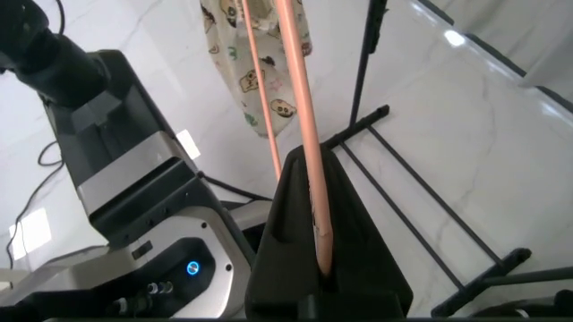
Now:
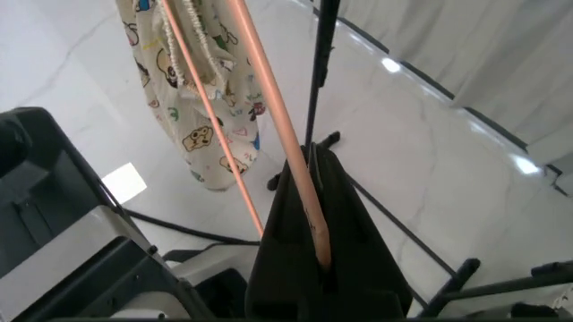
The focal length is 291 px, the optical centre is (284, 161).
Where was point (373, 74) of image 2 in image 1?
[433, 47]
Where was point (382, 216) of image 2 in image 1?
[426, 194]
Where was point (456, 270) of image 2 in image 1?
[501, 257]
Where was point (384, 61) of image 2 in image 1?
[447, 33]
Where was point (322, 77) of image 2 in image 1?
[373, 42]
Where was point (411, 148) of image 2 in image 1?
[466, 128]
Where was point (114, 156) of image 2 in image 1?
[172, 116]
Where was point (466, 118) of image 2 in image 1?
[538, 99]
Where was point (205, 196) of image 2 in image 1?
[251, 158]
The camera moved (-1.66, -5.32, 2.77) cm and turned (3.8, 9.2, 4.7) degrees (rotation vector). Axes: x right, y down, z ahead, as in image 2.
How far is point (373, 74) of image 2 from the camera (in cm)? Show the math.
Match in image 1: (433, 47)
Lens distortion: small
Without the rotation = (433, 47) rotated by (-3.8, -9.2, -4.7) degrees = (367, 66)
Parallax in y = 66 - 74 = -8 px, too small to triangulate
Depth ~ 150.8 cm
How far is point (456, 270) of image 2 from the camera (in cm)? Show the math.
Match in image 1: (501, 257)
Lens distortion: small
Without the rotation = (501, 257) rotated by (-3.8, -9.2, -4.7) degrees = (446, 253)
Parallax in y = 253 - 270 = -17 px
Pixels from centre = 253 - 161 = 92 px
Depth = (focal length * move down - pixels from centre * move ahead) / parallax = (291 * (-5.32) - 92 * 2.77) / (-17) = (-1548.12 - 254.84) / (-17) = -1802.96 / (-17) = 106.1 cm
